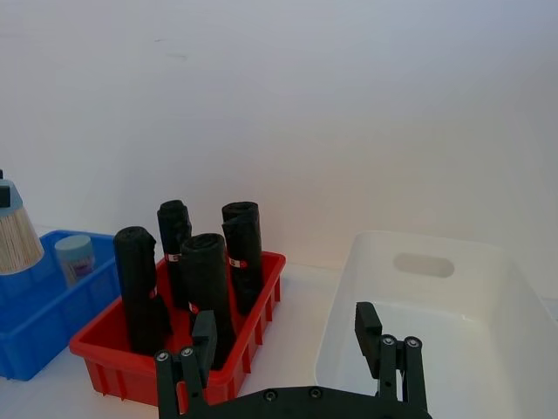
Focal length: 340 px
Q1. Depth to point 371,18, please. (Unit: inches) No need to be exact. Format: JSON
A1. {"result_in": 18}

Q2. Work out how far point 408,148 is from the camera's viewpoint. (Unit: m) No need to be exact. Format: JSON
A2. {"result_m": 0.50}

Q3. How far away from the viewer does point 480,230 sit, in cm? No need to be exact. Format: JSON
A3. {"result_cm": 51}

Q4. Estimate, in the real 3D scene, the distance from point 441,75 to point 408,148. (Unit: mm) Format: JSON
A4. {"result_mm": 104}

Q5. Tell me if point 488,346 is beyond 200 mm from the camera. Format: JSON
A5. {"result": true}

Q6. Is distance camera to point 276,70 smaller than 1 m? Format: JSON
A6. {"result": true}

